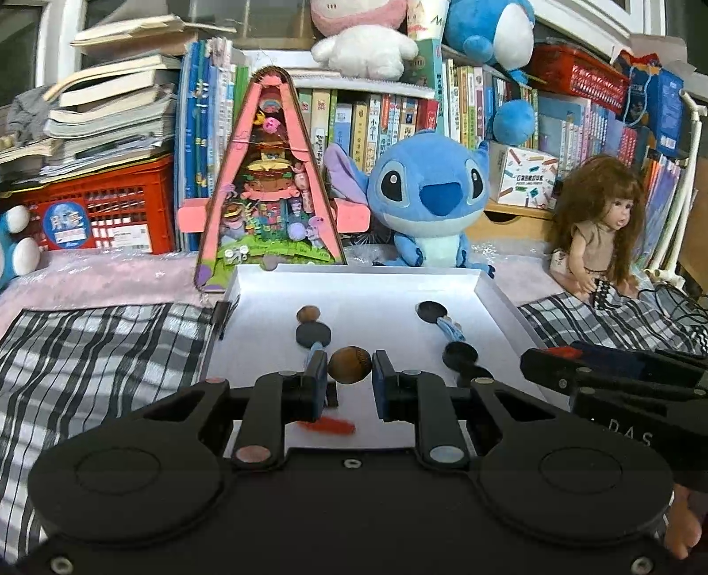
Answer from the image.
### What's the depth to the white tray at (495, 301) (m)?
0.354 metres.

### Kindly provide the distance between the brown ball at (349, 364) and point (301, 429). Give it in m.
0.100 metres.

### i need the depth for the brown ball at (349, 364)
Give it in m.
0.152 metres.

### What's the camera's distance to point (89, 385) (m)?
0.204 metres.

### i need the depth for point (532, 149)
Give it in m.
0.467 metres.

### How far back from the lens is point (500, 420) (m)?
0.068 metres.

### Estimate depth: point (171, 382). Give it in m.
0.231 metres.

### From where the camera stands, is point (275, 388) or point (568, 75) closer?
Point (275, 388).

